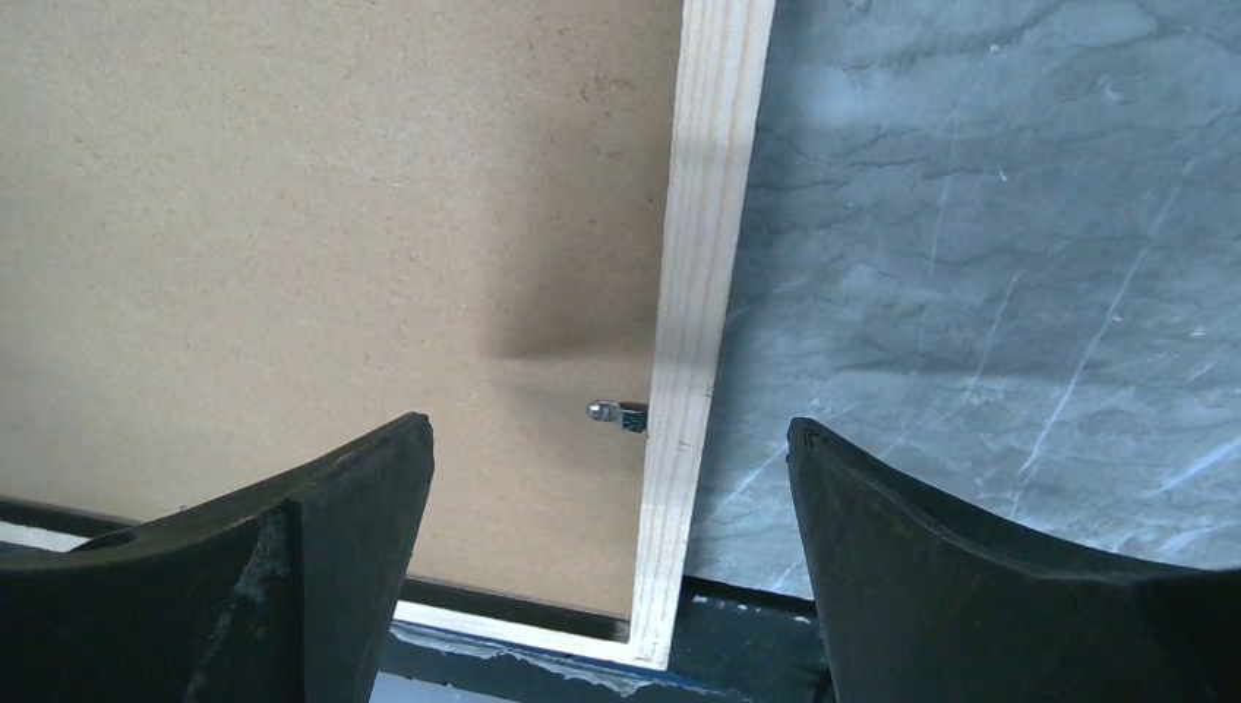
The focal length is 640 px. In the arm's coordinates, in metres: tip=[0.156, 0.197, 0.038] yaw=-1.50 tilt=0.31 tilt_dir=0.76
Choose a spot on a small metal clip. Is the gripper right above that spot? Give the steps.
Small metal clip: pixel (605, 410)
Going straight down, the gripper lands at: (633, 353)
Error right in the picture ≈ -0.009 m
Error up in the picture ≈ -0.021 m
Picture right, in the arm's axes = (cos(yaw), sin(yaw)) = (cos(-1.50), sin(-1.50)) = (0.071, -0.997)
Picture up, in the arm's axes = (-sin(yaw), cos(yaw)) = (0.997, 0.071)
Move = error right * picture right + error up * picture up = -0.009 * (0.071, -0.997) + (-0.021) * (0.997, 0.071) = (-0.022, 0.007) m
Target = tip + move = (0.156, 0.197) + (-0.022, 0.007) = (0.134, 0.204) m
Distance to move = sqrt((-0.022)^2 + 0.007^2) = 0.023 m
Lined up (within 0.02 m)? 0.023 >= 0.02, so no
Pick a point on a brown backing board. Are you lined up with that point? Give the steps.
Brown backing board: pixel (334, 191)
Going straight down, the gripper lands at: (633, 353)
Error right in the picture ≈ -0.076 m
Error up in the picture ≈ 0.041 m
Picture right, in the arm's axes = (cos(yaw), sin(yaw)) = (cos(-1.50), sin(-1.50)) = (0.071, -0.997)
Picture up, in the arm's axes = (-sin(yaw), cos(yaw)) = (0.997, 0.071)
Move = error right * picture right + error up * picture up = -0.076 * (0.071, -0.997) + 0.041 * (0.997, 0.071) = (0.035, 0.079) m
Target = tip + move = (0.156, 0.197) + (0.035, 0.079) = (0.191, 0.276) m
Distance to move = sqrt(0.035^2 + 0.079^2) = 0.086 m
Lined up (within 0.02 m)? 0.086 >= 0.02, so no
